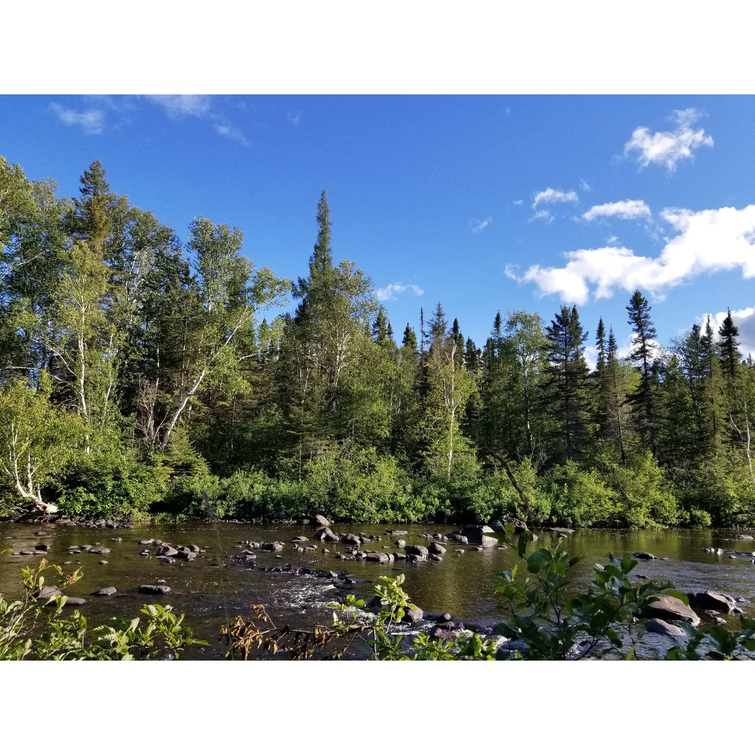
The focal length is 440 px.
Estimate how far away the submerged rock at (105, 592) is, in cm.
648.8
